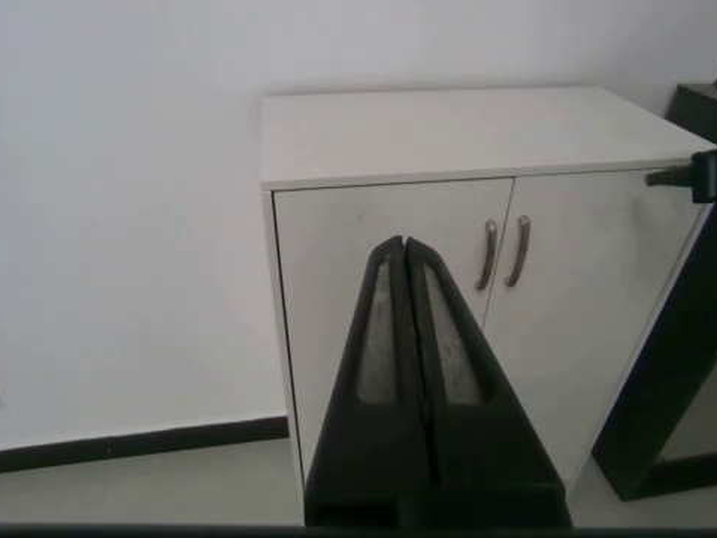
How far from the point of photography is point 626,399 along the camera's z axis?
884 millimetres

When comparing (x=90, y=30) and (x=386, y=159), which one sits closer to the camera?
(x=386, y=159)

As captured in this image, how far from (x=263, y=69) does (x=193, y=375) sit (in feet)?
1.843

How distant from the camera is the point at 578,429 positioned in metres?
0.746

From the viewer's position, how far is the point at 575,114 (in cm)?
58.9

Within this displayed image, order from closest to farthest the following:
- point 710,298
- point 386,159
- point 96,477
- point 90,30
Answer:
point 386,159, point 90,30, point 710,298, point 96,477

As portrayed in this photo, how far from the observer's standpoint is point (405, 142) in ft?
1.614

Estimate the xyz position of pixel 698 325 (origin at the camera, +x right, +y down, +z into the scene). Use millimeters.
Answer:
(508, 84, 715)

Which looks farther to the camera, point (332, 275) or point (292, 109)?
point (292, 109)

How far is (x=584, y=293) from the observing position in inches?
22.60

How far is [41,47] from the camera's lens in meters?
0.573

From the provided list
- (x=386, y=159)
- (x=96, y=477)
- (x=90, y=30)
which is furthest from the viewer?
(x=96, y=477)

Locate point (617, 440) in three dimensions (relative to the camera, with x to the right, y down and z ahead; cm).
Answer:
(50.1, 33.1, 92.7)

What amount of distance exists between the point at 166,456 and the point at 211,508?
0.501ft

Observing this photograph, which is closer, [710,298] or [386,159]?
[386,159]

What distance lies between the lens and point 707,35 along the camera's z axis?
69.3 centimetres

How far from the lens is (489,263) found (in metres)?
0.507

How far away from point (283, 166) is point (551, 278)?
1.062 feet

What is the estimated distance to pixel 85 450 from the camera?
960mm

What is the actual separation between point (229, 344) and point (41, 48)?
1.685 ft

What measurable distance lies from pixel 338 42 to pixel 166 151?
269 mm

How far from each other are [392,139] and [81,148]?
1.392 ft

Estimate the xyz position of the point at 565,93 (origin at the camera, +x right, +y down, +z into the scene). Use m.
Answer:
(0.284, -0.240, 0.665)
